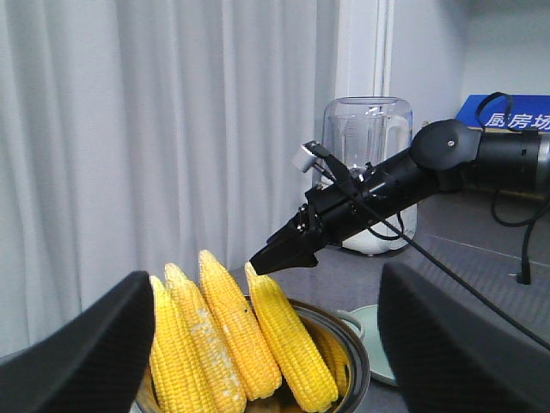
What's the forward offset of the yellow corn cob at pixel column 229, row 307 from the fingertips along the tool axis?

That'd be 311 millimetres.

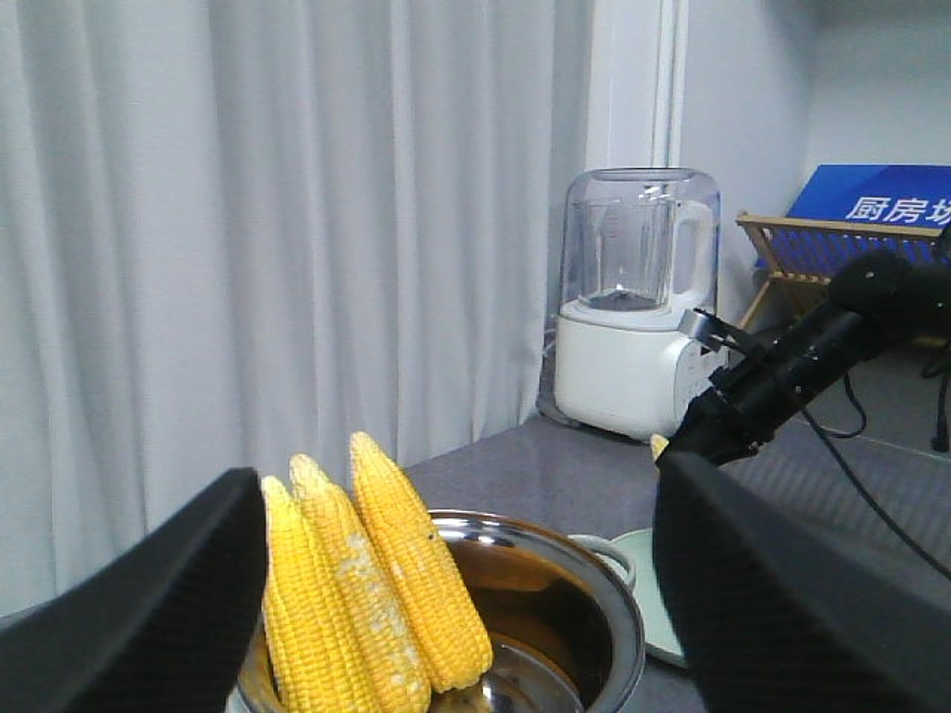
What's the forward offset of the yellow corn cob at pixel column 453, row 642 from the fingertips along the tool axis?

That'd be 265 millimetres.

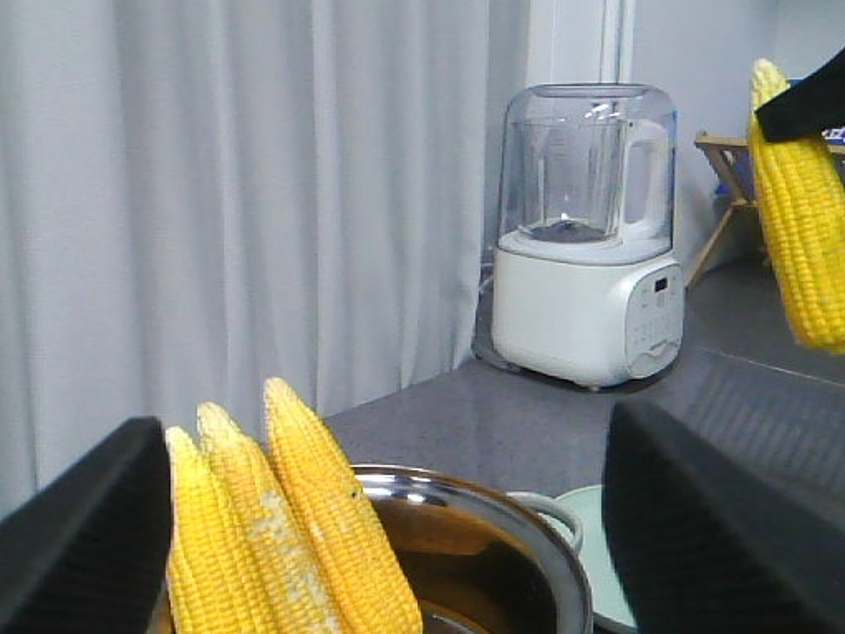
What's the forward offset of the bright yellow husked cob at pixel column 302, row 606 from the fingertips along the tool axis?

That'd be 250 millimetres.

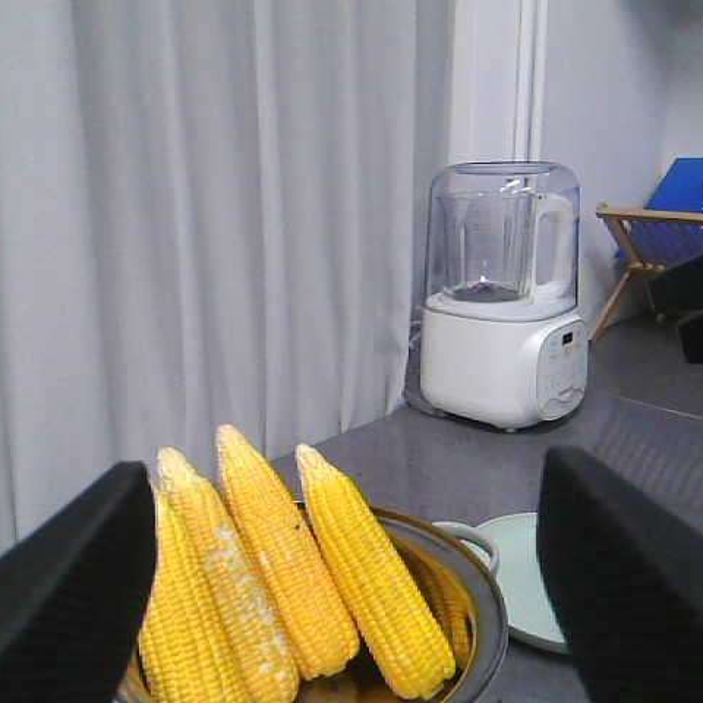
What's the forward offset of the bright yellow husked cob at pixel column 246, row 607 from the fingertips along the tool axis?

That'd be 260 millimetres.

